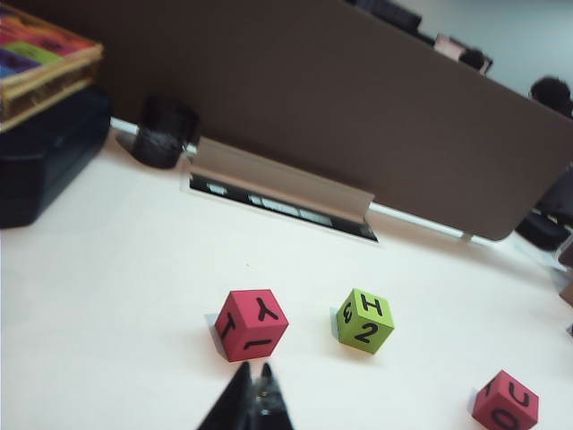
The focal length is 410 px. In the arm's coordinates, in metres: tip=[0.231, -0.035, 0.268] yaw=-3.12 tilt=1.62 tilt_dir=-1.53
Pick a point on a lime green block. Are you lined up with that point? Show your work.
Lime green block: pixel (364, 322)
Spot straight below the gripper: below the image
Error right in the image ≈ 0.175 m
Error up in the image ≈ 0.314 m
Image right, in the arm's axes = (cos(yaw), sin(yaw)) = (cos(-3.12), sin(-3.12)) = (-1.000, -0.022)
Image up, in the arm's axes = (-sin(yaw), cos(yaw)) = (0.022, -1.000)
Move = error right × image right + error up × image up = 0.175 × (-1.000, -0.022) + 0.314 × (0.022, -1.000) = (-0.168, -0.318) m
New position = tip + move = (0.231, -0.035) + (-0.168, -0.318) = (0.063, -0.353) m
Distance to move = √((-0.168)² + (-0.318)²) = 0.360 m
Lined up (within 0.02 m)? 0.360 ≥ 0.02, so no
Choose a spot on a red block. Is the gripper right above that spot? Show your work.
Red block: pixel (252, 322)
Spot straight below the gripper: below the image
Error right in the image ≈ 0.037 m
Error up in the image ≈ 0.240 m
Image right, in the arm's axes = (cos(yaw), sin(yaw)) = (cos(-3.12), sin(-3.12)) = (-1.000, -0.022)
Image up, in the arm's axes = (-sin(yaw), cos(yaw)) = (0.022, -1.000)
Move = error right × image right + error up × image up = 0.037 × (-1.000, -0.022) + 0.240 × (0.022, -1.000) = (-0.032, -0.241) m
New position = tip + move = (0.231, -0.035) + (-0.032, -0.241) = (0.199, -0.276) m
Distance to move = √((-0.032)² + (-0.241)²) = 0.243 m
Lined up (within 0.02 m)? 0.243 ≥ 0.02, so no
